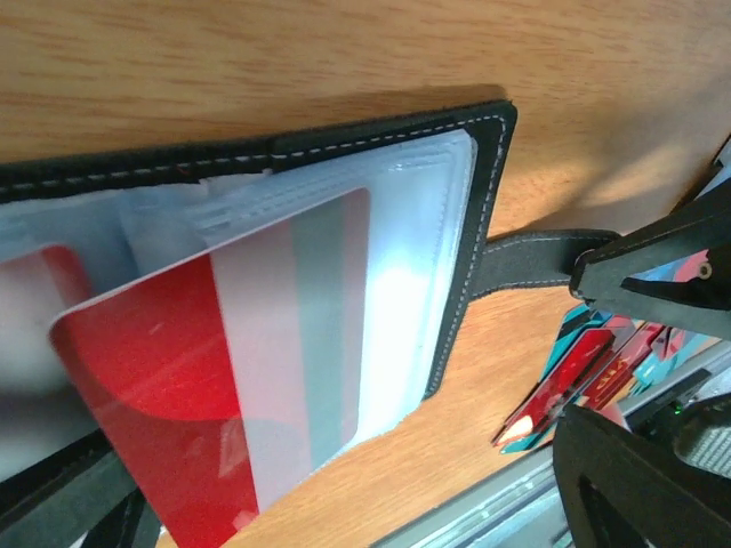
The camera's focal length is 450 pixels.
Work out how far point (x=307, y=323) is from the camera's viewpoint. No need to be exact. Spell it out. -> ninety millimetres
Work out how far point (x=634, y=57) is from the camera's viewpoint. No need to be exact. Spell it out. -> one hundred fifteen millimetres
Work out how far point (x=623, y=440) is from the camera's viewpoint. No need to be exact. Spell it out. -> seventy-five millimetres
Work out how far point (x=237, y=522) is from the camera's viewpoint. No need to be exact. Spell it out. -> one hundred eight millimetres
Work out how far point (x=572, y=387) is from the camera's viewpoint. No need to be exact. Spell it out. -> two hundred fifty-seven millimetres
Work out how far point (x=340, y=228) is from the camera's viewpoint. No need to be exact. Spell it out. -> eighty-three millimetres
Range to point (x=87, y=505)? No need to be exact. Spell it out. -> seventy-one millimetres
